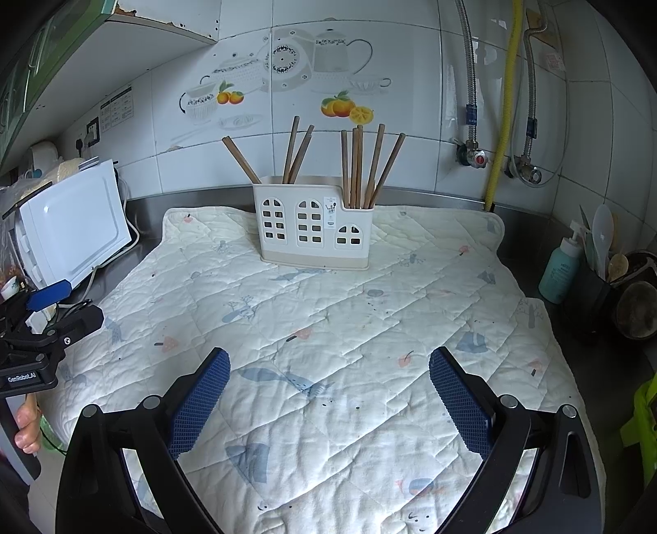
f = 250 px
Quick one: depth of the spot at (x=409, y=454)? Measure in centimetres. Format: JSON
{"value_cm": 17.2}
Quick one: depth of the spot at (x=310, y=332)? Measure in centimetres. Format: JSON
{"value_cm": 30.3}
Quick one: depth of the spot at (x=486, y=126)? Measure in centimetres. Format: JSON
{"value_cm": 35.8}
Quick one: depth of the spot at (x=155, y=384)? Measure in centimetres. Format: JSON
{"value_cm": 22.1}
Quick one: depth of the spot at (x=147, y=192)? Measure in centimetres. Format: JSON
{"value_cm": 54.0}
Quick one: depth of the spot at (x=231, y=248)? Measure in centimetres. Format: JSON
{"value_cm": 48.7}
